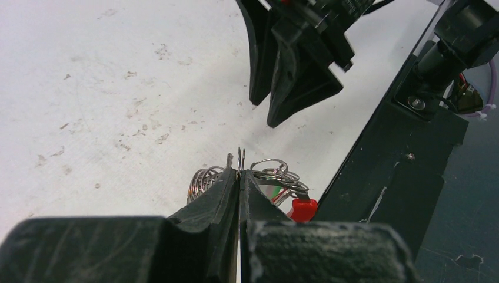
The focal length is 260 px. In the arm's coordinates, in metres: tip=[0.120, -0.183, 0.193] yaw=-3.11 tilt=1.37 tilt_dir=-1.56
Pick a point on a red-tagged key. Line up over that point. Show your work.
Red-tagged key: at (303, 207)
Going straight down, the gripper lands at: (228, 228)
Gap right in the picture ~ 0.050 m
Gap up in the picture ~ -0.009 m (as if seen from straight overhead; perspective puts the point's pixel above the landing spot)
Picture right, in the arm's axes = (cos(yaw), sin(yaw)) = (cos(-3.11), sin(-3.11)) = (-1.000, -0.032)
Picture up, in the arm's axes = (-sin(yaw), cos(yaw)) = (0.032, -1.000)
Move = gap right * picture right + gap up * picture up = 0.050 * (-1.000, -0.032) + (-0.009) * (0.032, -1.000) = (-0.050, 0.007) m
New position = tip + move = (0.120, -0.183) + (-0.050, 0.007) = (0.070, -0.176) m
Distance to move = sqrt((-0.050)**2 + 0.007**2) = 0.050 m
Lined up before moving (within 0.02 m)? 0.050 >= 0.02, so no
